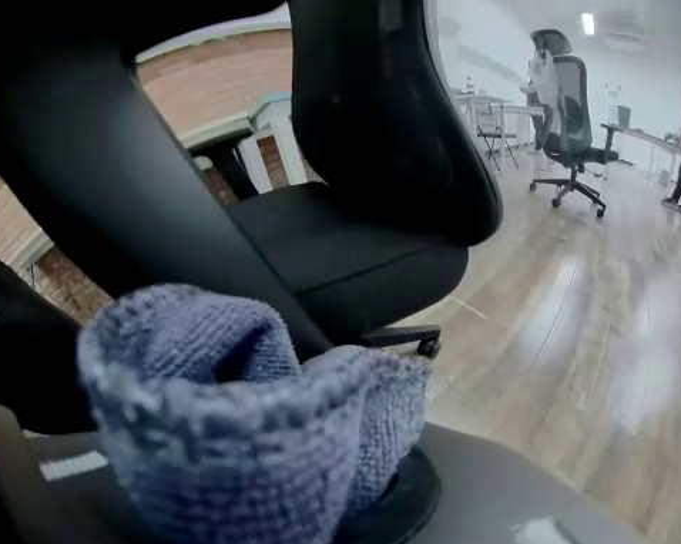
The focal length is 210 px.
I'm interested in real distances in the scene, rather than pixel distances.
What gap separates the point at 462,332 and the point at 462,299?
154 millimetres

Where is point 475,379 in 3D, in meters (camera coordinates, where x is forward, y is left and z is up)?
(0.507, -0.373, -0.278)

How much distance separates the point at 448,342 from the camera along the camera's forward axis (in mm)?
619

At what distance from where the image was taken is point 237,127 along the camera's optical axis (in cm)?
73.9

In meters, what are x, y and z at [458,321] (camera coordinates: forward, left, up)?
(0.677, -0.394, -0.155)

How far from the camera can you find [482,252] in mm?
965

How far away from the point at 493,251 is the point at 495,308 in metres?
0.40

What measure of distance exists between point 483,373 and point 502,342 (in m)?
0.14

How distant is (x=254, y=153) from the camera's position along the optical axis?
81.6 cm

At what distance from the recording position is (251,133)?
459mm

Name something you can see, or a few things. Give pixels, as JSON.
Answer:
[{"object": "bunched blue knitted cloth", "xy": [245, 432]}]

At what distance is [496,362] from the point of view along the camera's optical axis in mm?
532

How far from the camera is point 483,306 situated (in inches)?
27.85

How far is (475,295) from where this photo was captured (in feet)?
2.48
